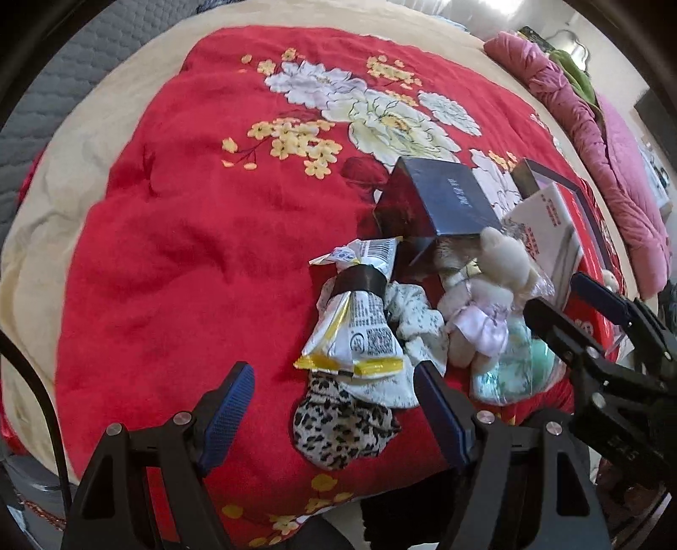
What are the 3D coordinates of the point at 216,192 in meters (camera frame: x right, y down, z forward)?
(-0.098, -0.085, 0.185)

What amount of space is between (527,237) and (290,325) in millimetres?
252

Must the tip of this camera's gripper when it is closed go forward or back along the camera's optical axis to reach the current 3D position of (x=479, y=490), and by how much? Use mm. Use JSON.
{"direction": "back", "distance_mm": 86}

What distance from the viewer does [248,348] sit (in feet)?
0.541

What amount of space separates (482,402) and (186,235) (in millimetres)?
277

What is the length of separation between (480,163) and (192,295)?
1.163 feet

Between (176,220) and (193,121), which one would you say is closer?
(176,220)

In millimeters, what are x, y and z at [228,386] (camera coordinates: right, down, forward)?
(-42, 36, 92)

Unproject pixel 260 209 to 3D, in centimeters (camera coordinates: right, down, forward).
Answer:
(-6.0, -6.9, 19.2)

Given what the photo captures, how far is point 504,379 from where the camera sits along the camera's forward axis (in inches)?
6.77

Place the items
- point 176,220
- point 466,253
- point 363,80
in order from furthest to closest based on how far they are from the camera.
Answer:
point 363,80, point 466,253, point 176,220

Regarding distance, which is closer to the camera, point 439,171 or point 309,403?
point 309,403

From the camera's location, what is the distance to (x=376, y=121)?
257mm

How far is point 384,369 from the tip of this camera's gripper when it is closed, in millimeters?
34

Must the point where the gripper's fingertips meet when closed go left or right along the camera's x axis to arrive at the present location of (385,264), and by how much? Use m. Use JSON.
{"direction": "right", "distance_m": 0.032}

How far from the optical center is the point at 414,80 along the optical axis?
0.317m

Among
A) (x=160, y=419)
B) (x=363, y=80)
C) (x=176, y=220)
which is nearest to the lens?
(x=160, y=419)

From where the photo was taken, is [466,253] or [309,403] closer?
[309,403]

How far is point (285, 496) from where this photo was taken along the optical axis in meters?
0.138

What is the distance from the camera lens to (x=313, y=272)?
0.193 m

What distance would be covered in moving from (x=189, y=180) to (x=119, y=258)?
90mm

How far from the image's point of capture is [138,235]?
160mm

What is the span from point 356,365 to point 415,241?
96 mm

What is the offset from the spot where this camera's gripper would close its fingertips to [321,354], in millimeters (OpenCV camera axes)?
(-8, -2, 12)

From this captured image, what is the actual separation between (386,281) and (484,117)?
429 millimetres

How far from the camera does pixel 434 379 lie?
99 millimetres

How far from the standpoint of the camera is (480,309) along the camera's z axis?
0.525ft
